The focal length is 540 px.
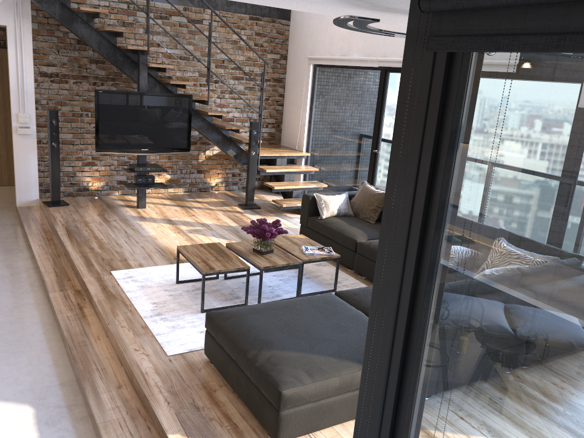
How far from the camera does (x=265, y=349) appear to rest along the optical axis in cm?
300

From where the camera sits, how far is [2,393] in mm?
3342

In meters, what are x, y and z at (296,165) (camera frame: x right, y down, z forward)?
(0.06, -0.80, 8.07)

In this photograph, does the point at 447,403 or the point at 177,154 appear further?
the point at 177,154

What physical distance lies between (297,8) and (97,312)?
3.32 meters

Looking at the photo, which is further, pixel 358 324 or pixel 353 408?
pixel 358 324

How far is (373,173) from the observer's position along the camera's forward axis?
23.0ft

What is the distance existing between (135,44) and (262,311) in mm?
5208

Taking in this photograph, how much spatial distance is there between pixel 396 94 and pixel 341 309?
374cm

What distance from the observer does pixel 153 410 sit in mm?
2997

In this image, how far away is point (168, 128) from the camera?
22.5 feet

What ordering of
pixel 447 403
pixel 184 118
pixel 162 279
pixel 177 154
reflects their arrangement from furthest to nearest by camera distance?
pixel 177 154 → pixel 184 118 → pixel 162 279 → pixel 447 403

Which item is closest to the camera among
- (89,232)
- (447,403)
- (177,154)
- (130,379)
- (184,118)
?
(447,403)

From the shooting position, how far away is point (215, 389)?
323cm

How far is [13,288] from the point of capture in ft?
15.9

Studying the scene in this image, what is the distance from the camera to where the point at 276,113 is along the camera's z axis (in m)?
8.68

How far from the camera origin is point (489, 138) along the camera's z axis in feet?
3.67

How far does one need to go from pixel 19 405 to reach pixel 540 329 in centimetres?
320

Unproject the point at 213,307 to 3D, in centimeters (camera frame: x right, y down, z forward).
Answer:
(-64, 72, 433)

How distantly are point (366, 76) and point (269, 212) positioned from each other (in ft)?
7.30

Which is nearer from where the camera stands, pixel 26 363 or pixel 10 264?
pixel 26 363

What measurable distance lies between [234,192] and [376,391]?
7.22m

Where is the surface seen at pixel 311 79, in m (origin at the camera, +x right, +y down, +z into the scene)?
(0.29, -2.07, 8.03)
